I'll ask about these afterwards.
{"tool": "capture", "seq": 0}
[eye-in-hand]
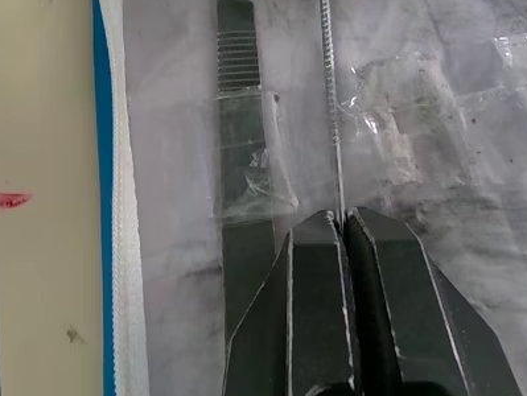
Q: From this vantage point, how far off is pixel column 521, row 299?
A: Around 3.8 inches.
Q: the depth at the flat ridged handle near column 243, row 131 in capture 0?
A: Around 4.3 inches.
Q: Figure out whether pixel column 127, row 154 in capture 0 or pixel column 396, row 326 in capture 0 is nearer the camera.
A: Pixel column 396, row 326 in capture 0.
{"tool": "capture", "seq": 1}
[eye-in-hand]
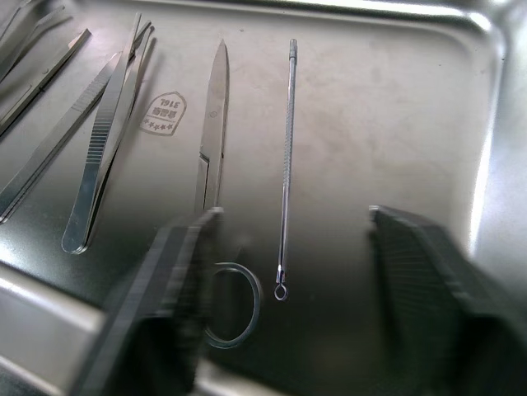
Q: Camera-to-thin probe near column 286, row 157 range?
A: Around 4.8 inches.
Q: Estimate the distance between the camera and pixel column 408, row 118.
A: Around 4.8 inches.
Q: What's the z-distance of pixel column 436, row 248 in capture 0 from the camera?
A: Around 4.0 inches.
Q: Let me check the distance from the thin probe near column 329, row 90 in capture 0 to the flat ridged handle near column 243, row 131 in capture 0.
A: Around 0.8 inches.
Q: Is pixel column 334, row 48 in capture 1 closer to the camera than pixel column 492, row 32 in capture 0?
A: No.
